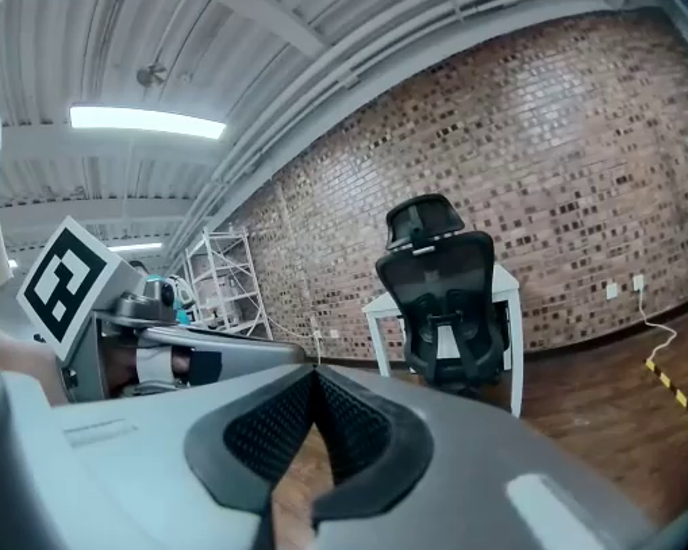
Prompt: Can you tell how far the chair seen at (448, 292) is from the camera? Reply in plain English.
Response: The chair seen at (448, 292) sits 863mm from the camera.

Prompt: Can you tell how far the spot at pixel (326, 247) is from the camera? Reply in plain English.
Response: The spot at pixel (326, 247) sits 1960mm from the camera.

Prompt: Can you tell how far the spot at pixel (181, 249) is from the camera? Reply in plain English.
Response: The spot at pixel (181, 249) sits 3901mm from the camera.

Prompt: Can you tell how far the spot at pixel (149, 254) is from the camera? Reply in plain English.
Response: The spot at pixel (149, 254) sits 3693mm from the camera.

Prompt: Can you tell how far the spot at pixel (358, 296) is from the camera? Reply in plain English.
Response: The spot at pixel (358, 296) sits 1860mm from the camera.

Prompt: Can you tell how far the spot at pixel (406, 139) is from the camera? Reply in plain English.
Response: The spot at pixel (406, 139) sits 1390mm from the camera.

